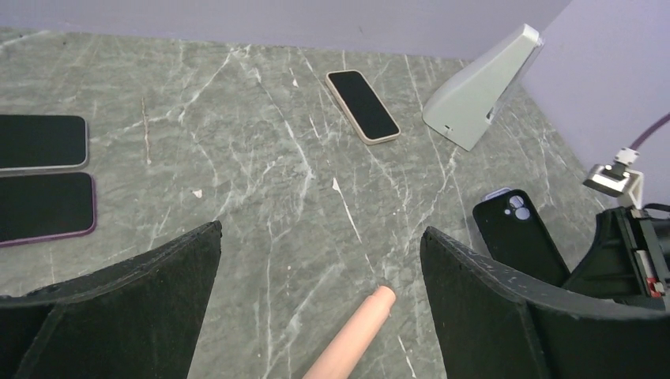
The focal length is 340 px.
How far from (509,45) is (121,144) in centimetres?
53.1

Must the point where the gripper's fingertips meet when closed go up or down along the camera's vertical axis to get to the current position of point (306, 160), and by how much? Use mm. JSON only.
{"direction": "up", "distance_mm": 60}

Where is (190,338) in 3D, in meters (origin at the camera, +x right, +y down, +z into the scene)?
(-0.050, 0.051, 0.118)

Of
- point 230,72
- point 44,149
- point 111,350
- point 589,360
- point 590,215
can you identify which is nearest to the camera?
point 589,360

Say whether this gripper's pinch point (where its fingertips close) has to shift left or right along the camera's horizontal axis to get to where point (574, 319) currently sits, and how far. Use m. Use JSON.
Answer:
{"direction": "right", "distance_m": 0.044}

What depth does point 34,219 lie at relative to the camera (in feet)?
1.05

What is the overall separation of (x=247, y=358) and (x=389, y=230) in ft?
0.77

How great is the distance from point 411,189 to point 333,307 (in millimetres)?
224

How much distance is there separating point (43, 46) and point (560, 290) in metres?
0.57

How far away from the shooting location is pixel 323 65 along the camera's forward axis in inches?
23.41

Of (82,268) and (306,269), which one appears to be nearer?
(82,268)

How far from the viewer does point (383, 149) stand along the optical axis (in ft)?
1.77

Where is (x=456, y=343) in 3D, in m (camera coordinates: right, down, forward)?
(0.038, 0.047, 0.105)

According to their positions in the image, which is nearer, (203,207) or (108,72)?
(203,207)

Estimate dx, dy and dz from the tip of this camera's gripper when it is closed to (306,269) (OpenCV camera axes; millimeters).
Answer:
(-26, 72, 243)

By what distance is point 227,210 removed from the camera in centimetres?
39.6

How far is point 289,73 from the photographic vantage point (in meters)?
0.56

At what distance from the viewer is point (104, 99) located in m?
0.41

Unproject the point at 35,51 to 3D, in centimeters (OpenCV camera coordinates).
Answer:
(-36.6, -17.2, 41.4)

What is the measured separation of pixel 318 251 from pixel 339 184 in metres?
0.11

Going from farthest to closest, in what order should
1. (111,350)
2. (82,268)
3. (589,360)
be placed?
(82,268) → (111,350) → (589,360)

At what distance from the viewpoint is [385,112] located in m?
0.57

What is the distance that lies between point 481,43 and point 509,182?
358mm

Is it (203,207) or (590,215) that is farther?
(590,215)

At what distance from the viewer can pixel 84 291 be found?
7.5 cm

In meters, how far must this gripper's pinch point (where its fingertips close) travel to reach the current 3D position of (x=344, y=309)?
0.26

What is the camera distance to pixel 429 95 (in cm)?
66.3
